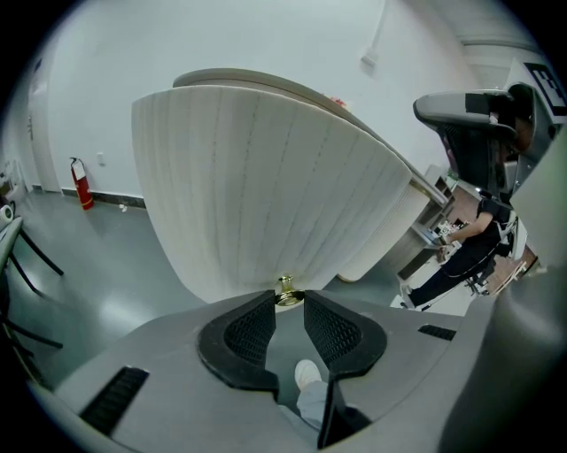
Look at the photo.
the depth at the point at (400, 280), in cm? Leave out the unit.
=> 132.0
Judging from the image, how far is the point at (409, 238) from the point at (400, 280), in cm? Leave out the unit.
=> 73.5
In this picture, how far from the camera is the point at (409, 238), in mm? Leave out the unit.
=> 982
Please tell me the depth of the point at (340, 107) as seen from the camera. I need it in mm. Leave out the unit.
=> 170
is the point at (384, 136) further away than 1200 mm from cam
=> No
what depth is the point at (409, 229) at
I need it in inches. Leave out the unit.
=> 38.4
